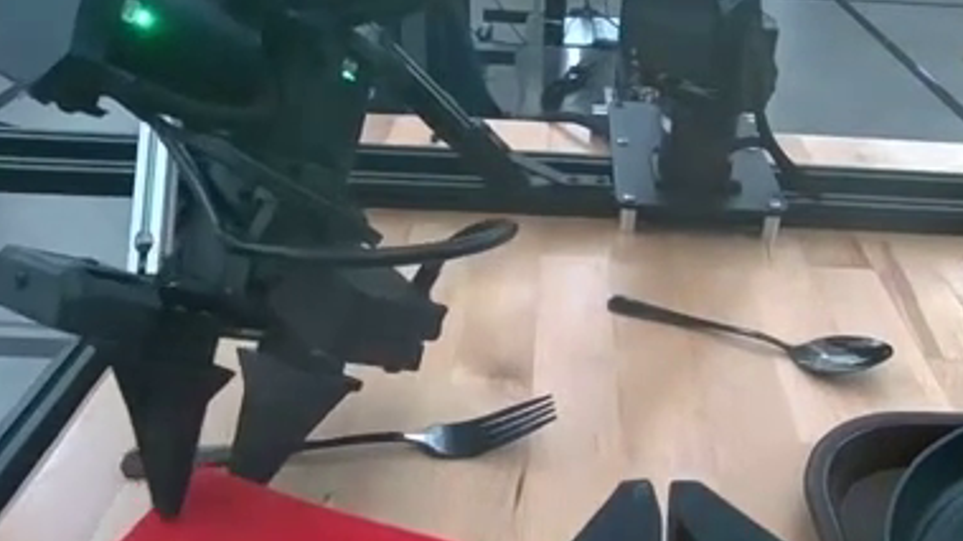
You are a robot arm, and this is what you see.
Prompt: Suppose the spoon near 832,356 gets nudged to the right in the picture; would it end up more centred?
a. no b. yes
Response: a. no

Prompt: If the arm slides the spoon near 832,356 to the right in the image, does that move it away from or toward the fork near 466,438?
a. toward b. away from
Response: b. away from

